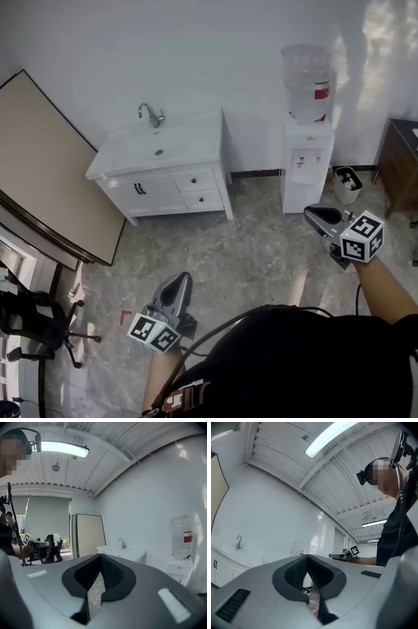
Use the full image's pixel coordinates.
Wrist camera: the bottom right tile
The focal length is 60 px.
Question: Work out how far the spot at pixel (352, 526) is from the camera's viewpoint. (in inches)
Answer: around 130.3 in

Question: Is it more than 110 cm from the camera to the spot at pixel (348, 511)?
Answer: yep

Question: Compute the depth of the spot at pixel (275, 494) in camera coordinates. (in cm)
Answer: around 126.9 cm

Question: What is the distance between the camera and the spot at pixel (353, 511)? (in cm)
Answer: around 213.5 cm

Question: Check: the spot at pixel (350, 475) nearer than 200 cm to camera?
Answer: yep

